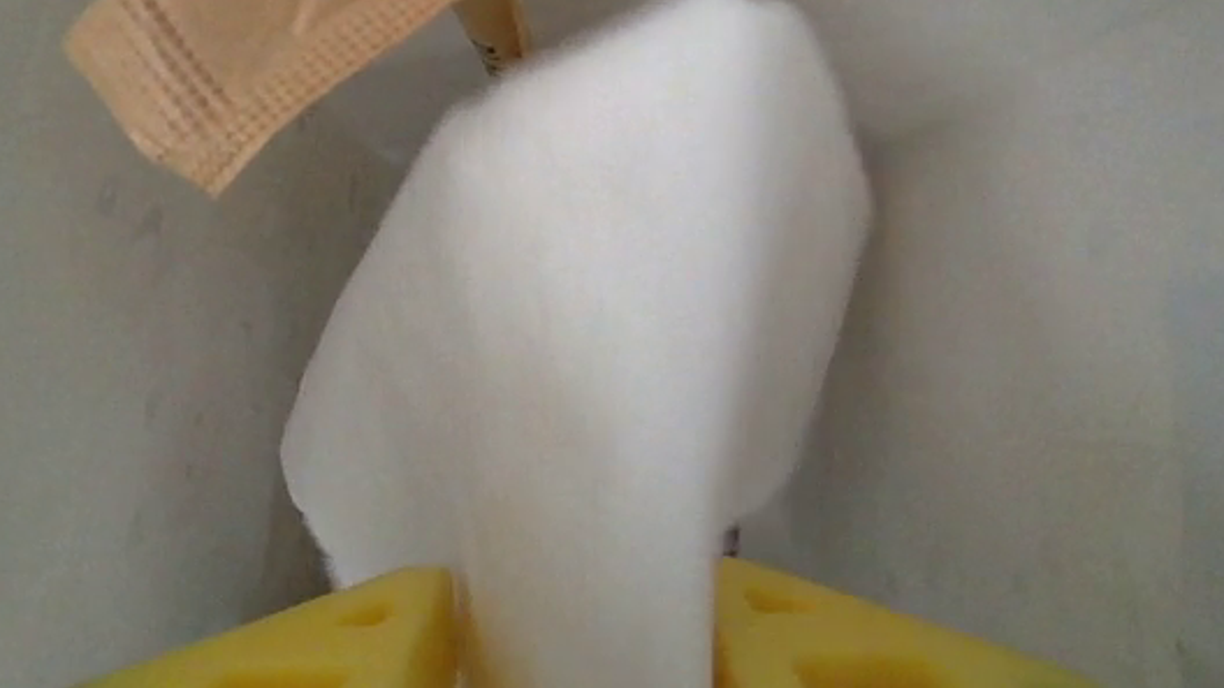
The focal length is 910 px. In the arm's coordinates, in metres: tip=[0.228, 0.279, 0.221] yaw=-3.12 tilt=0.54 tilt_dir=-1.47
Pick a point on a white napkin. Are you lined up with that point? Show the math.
White napkin: at (603, 332)
Spot straight below the gripper: (569, 605)
Offset right in the image: about 0.005 m
Offset up in the image: about 0.028 m
Image right, in the arm's axes = (cos(yaw), sin(yaw)) = (cos(-3.12), sin(-3.12)) = (-1.000, -0.022)
Image up, in the arm's axes = (-sin(yaw), cos(yaw)) = (0.022, -1.000)
Move = offset right * image right + offset up * image up = 0.005 * (-1.000, -0.022) + 0.028 * (0.022, -1.000) = (-0.004, -0.028) m
New position = tip + move = (0.228, 0.279) + (-0.004, -0.028) = (0.224, 0.251) m
Distance to move = sqrt((-0.004)^2 + (-0.028)^2) = 0.028 m
Lined up (within 0.02 m)? 0.028 >= 0.02, so no
